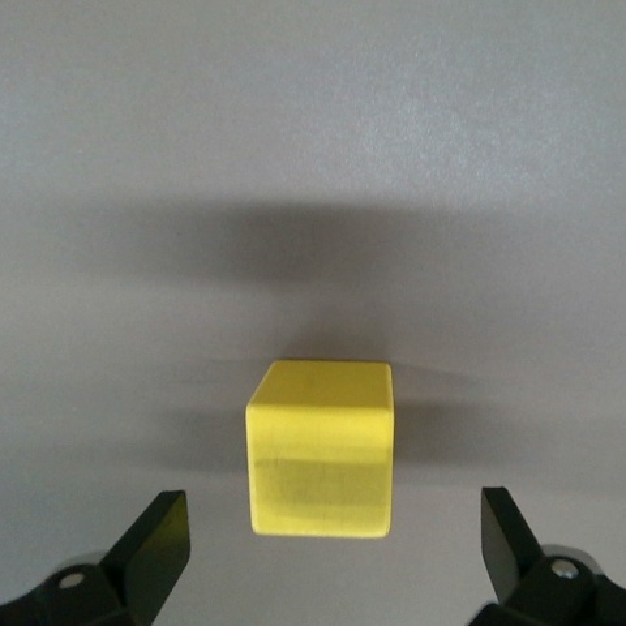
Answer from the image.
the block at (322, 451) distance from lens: 173 millimeters
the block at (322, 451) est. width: 50 millimeters
